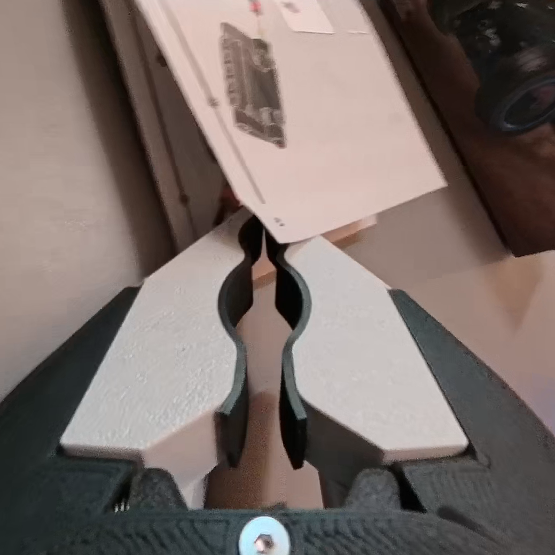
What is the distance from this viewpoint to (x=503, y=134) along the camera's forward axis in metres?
0.242

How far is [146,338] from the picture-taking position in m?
0.082

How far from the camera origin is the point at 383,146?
6.58 inches

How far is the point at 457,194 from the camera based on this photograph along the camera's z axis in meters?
0.261

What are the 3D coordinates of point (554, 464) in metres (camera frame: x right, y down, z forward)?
(0.040, 0.026, 0.066)

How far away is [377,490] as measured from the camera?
0.061 meters

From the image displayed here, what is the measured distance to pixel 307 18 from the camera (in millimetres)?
159

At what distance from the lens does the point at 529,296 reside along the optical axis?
11.57 inches

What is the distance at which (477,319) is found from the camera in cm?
24.9

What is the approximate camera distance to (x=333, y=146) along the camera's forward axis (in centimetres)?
14.8

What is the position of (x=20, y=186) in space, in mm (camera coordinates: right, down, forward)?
(-71, -26, 115)

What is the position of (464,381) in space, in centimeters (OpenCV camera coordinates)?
(3.2, 1.7, 7.6)
